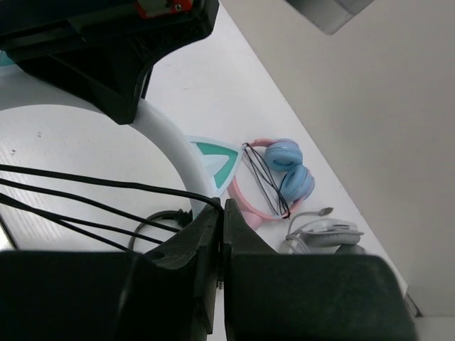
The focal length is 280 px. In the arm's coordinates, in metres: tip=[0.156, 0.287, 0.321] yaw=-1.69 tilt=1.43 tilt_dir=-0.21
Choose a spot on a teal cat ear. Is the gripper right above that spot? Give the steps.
Teal cat ear: at (220, 158)
Going straight down, the gripper lands at: (112, 279)
Gap right in the picture: about 0.018 m
Gap up in the picture: about 0.057 m
Picture right, in the arm's axes = (cos(yaw), sin(yaw)) = (cos(-1.69), sin(-1.69)) = (-0.119, -0.993)
Picture up, in the arm's axes = (-sin(yaw), cos(yaw)) = (0.993, -0.119)
Move = gap right * picture right + gap up * picture up = 0.018 * (-0.119, -0.993) + 0.057 * (0.993, -0.119) = (0.054, -0.025) m
New position = tip + move = (0.156, 0.287) + (0.054, -0.025) = (0.210, 0.262) m
Length of the move = sqrt(0.054^2 + (-0.025)^2) = 0.060 m
Lined up (within 0.02 m)? 0.060 >= 0.02, so no
